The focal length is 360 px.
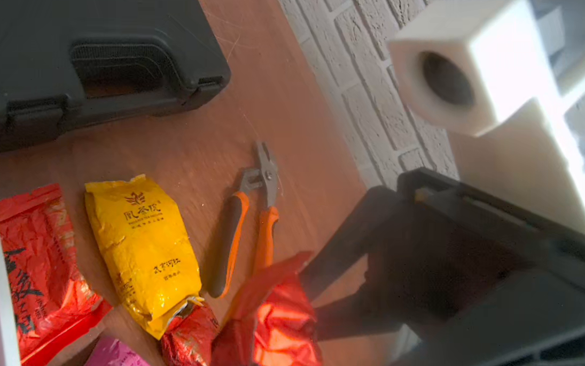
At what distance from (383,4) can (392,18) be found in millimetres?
27

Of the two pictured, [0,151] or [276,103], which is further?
[276,103]

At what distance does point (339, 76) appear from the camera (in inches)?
26.51

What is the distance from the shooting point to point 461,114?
0.12m

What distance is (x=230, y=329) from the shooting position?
0.330 ft

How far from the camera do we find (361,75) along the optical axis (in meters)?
0.66

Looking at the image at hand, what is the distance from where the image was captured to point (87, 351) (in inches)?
8.87

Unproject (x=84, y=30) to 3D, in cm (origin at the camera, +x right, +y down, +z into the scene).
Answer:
(-14.0, -9.6, 22.4)

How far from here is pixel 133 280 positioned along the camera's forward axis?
231mm

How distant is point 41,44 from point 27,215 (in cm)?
9.9

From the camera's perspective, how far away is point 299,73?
1.987 ft

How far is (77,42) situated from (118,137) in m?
0.09

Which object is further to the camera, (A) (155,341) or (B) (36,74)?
(A) (155,341)

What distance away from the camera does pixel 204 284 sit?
31.5cm

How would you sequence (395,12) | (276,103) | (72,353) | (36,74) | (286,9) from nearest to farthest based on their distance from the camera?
1. (36,74)
2. (72,353)
3. (276,103)
4. (395,12)
5. (286,9)

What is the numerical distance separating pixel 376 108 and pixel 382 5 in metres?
0.16

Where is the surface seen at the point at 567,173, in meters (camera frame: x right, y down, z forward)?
(0.088, -0.003, 0.128)
